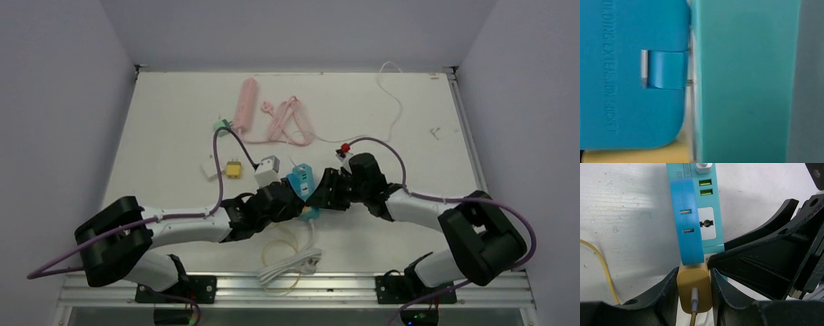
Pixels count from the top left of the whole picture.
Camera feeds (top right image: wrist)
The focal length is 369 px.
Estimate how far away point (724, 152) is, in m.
0.123
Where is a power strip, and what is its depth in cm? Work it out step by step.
Position in the image: (745, 94)
Opposite edges: (695, 90), (792, 90)
Apparent size = 792 − 695 = 97 px
Physical size ≈ 3.1 cm
Distance = focal length × physical size / apparent size = 369 × 3.1 / 97 = 11.8 cm
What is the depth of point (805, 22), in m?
0.155
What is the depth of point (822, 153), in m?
0.166
